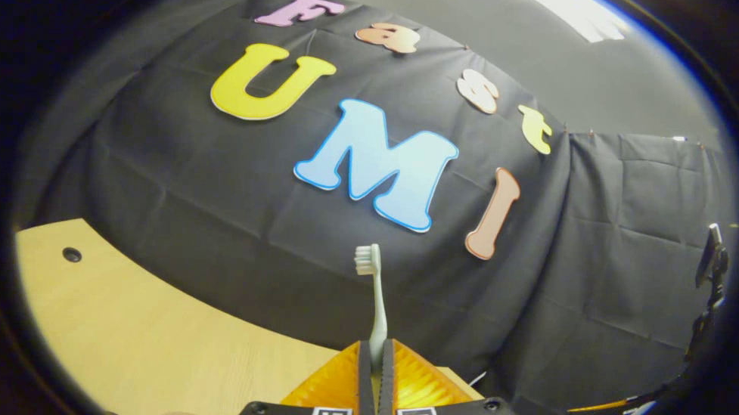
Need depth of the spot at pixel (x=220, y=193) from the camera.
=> roughly 22.5 in
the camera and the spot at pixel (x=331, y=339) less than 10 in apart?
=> no
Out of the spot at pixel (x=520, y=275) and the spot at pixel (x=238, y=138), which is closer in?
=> the spot at pixel (x=238, y=138)
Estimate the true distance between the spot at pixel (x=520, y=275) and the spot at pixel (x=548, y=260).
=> roughly 5.2 in
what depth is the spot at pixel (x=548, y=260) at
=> roughly 27.8 in
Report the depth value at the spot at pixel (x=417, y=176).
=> roughly 30.1 in
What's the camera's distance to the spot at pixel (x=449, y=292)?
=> roughly 29.3 in
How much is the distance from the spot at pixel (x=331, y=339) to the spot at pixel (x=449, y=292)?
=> roughly 16.9 in
